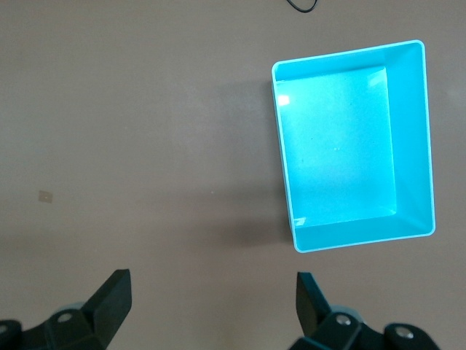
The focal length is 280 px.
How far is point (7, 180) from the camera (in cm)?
58.6
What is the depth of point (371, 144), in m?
0.558
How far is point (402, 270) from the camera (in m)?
0.589
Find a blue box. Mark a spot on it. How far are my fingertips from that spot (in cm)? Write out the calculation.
Where the fingertips would meet: at (216, 278), depth ≈ 16.4 cm
Blue box: at (352, 109), depth ≈ 55.0 cm
Forward = object depth − fingertip depth = 55.0 − 16.4 = 38.6 cm
Right of the fingertips ≈ 24.1 cm
Down from the fingertips ≈ -19.1 cm
Straight-line distance = √(forward² + right² + down²) = √(38.6² + 24.1² + (-19.1)²) = 49.4 cm
